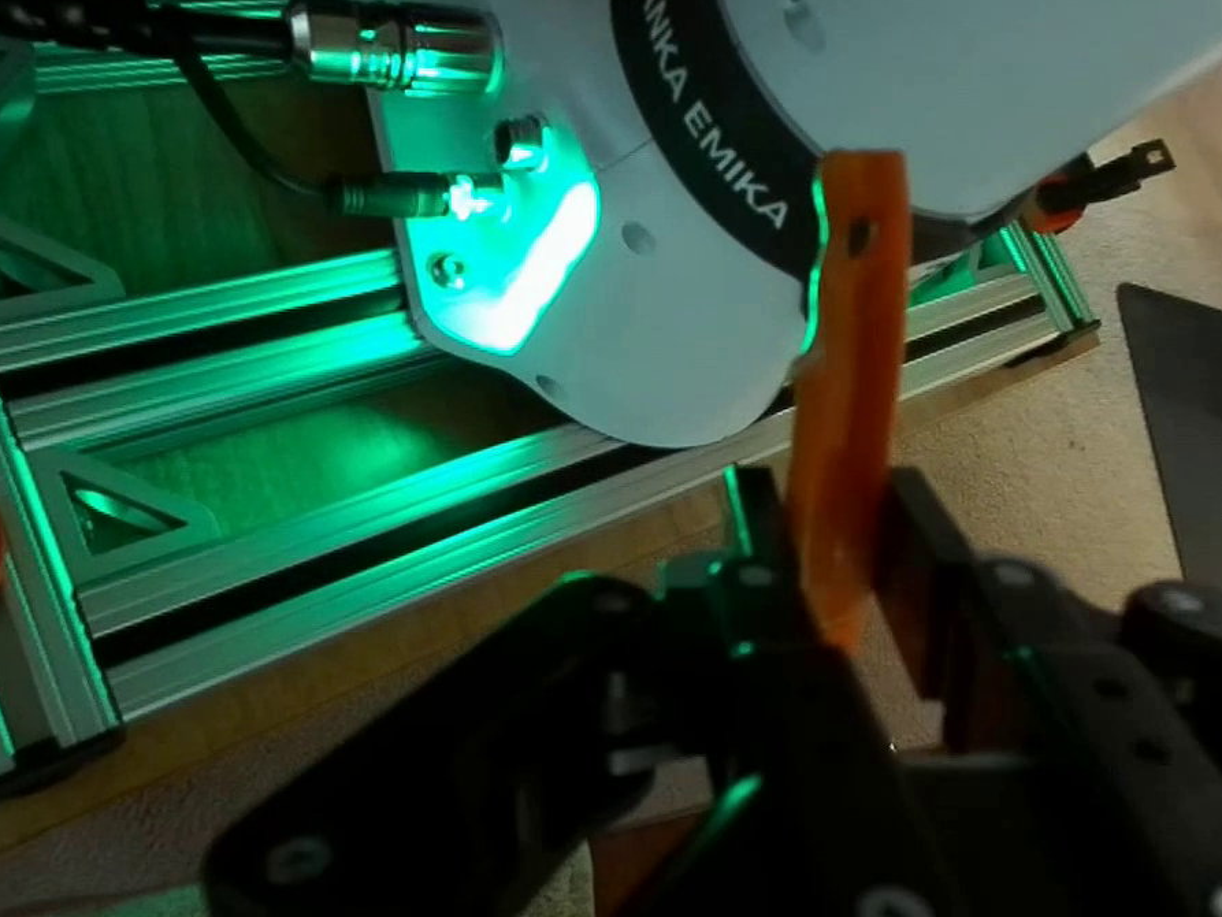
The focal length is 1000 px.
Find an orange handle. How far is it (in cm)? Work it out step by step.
Location: (845, 388)
Edge pixels: (796, 392), (895, 404)
Span in pixels = sqrt((895 - 796)**2 + (404 - 392)**2) = 100 px
True span ~ 1.5 cm
Depth = focal length * true span / span in pixels = 1000 * 1.5 / 100 = 15.0 cm
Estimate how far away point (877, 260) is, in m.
0.153
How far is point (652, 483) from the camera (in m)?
0.355
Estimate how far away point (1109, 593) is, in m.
1.627
